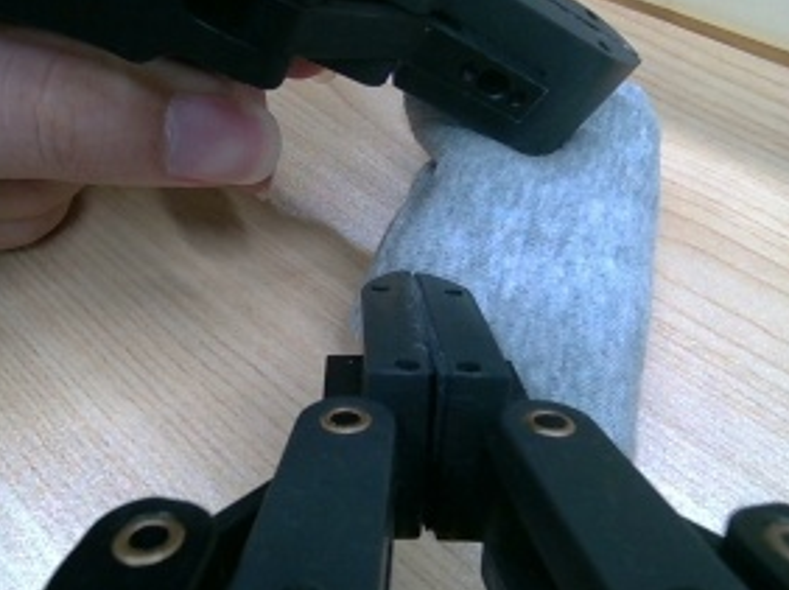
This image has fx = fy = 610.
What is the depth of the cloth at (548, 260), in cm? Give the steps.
Actual size ≈ 4.9 cm
Edge pixels: (381, 244), (651, 271)
Size in the image = √((651 - 381)² + (271 - 244)²) = 271 px
Distance = focal length · actual size / size in the image = 610 · 4.9 / 271 = 11.0 cm
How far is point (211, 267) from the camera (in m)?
0.139
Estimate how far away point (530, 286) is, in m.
0.094
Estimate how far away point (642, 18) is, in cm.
18.0
